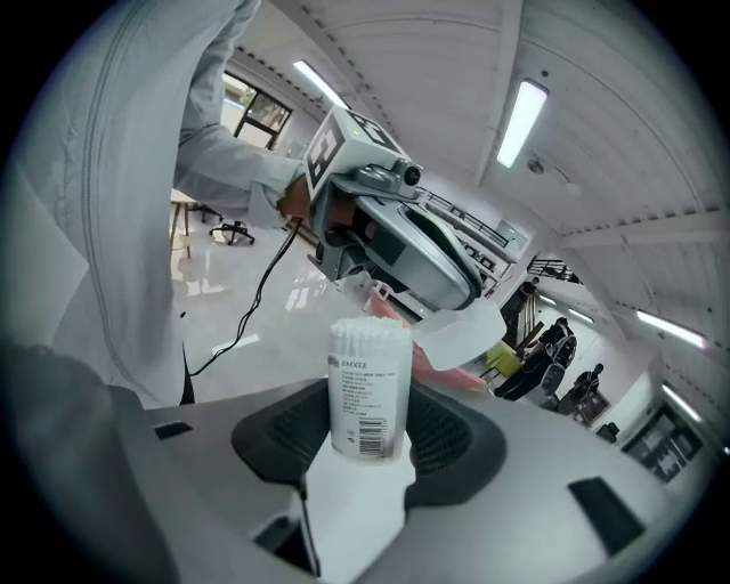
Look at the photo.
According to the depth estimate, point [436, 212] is 299 cm from the camera.
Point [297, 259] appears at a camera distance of 289 cm.
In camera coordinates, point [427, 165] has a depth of 309 cm.
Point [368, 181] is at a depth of 13 cm.
